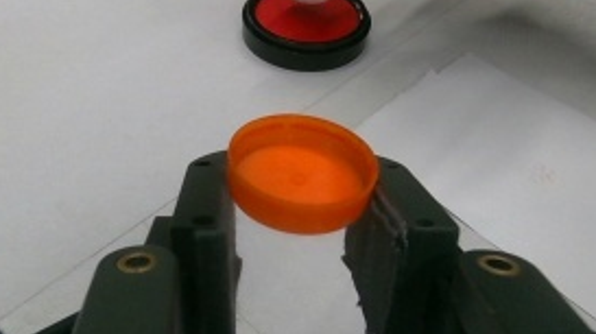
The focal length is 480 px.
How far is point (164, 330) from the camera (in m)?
0.064
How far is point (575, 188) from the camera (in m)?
0.207
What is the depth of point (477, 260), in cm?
8.0
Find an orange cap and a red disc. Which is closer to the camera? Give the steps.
Orange cap: pixel (302, 167), depth ≈ 10.8 cm
Red disc: pixel (300, 22), depth ≈ 25.0 cm
Compare the depths: 10.8 < 25.0
Answer: orange cap
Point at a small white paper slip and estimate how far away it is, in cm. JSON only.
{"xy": [573, 197], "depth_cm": 20.3}
